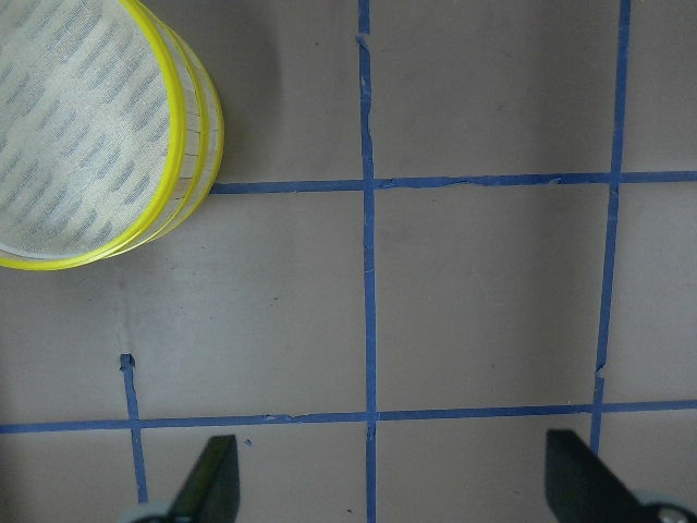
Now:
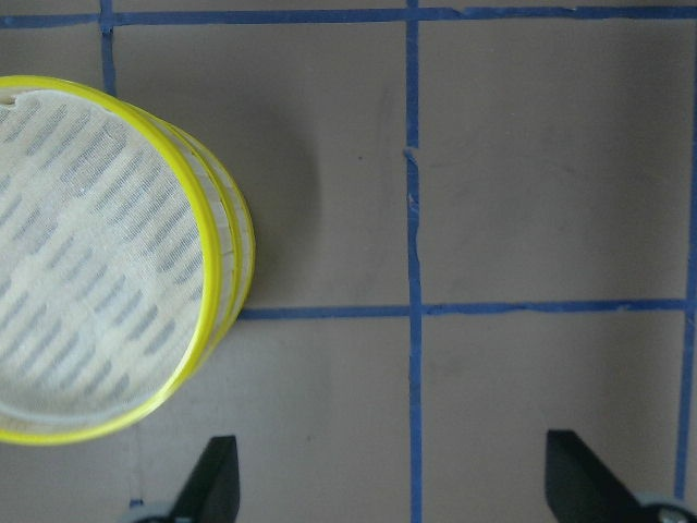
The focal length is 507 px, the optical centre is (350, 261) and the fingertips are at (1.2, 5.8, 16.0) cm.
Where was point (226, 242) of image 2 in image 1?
[191, 104]
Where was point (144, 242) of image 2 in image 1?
[121, 104]
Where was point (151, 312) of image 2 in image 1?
[129, 166]
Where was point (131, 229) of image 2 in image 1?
[109, 92]
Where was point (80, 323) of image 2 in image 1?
[67, 176]
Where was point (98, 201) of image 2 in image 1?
[79, 67]
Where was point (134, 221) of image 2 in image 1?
[111, 85]
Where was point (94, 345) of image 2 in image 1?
[80, 196]
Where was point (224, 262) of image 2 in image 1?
[190, 120]
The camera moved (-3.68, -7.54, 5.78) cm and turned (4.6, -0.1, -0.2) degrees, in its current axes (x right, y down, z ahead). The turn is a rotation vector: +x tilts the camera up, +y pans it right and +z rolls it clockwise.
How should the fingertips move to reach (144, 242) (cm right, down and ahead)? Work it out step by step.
In image 1: (121, 104)
Lens distortion: small
Corrected for the turn = (121, 104) rotated by (-4.6, 0.1, 0.2) degrees = (127, 147)
Shift in y = 147 - 242 = -95 px
Pixels from centre = 147 - 261 = -114 px
Depth = (focal length × move down - pixels from centre × move ahead) / shift = (507 × (-7.54) - (-114) × 5.78) / (-95) = (-3822.78 - (-658.92)) / (-95) = -3163.86 / (-95) = 33.3 cm
Right of the camera = (x - centre x) × depth / focal length = (144 - 350) × 33.3 / 507 = -13.5 cm
Down from the camera = (y - centre y) × depth / focal length = (242 - 261) × 33.3 / 507 = -1.2 cm
From the fingertips = (right, down, depth) - fingertips = (-13.5, -1.2, 33.3) - (1.2, 5.8, 16.0) = (-14.7, -7.0, 17.3) cm
Would the fingertips close on that exact spot? no
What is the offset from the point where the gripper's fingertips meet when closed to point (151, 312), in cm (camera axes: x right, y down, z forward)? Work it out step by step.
In image 1: (129, 166)
Lens distortion: small
Corrected for the turn = (129, 166) rotated by (-4.6, 0.1, 0.2) degrees = (133, 207)
Shift in y = 207 - 312 = -105 px
Pixels from centre = 207 - 261 = -54 px
Depth = (focal length × move down - pixels from centre × move ahead) / shift = (507 × (-7.54) - (-54) × 5.78) / (-105) = (-3822.78 - (-312.12)) / (-105) = -3510.66 / (-105) = 33.4 cm
Right of the camera = (x - centre x) × depth / focal length = (151 - 350) × 33.4 / 507 = -13.1 cm
Down from the camera = (y - centre y) × depth / focal length = (312 - 261) × 33.4 / 507 = 3.4 cm
From the fingertips = (right, down, depth) - fingertips = (-13.1, 3.4, 33.4) - (1.2, 5.8, 16.0) = (-14.3, -2.4, 17.4) cm
Would the fingertips close on that exact spot? no
